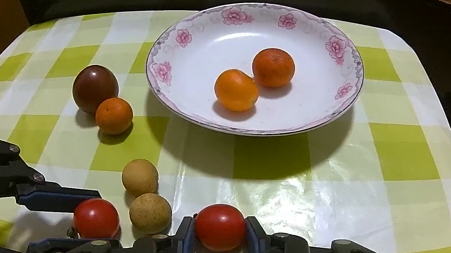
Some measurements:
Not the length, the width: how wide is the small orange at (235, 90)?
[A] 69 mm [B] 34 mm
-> B
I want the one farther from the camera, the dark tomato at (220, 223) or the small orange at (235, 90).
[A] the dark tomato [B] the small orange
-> B
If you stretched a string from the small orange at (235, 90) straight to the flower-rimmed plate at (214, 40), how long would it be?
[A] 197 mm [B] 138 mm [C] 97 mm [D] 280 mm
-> C
